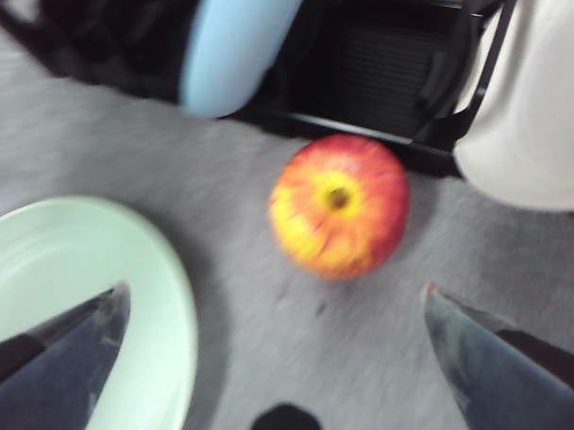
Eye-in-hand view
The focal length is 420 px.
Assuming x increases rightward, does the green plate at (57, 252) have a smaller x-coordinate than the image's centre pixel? yes
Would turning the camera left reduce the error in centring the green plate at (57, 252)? yes
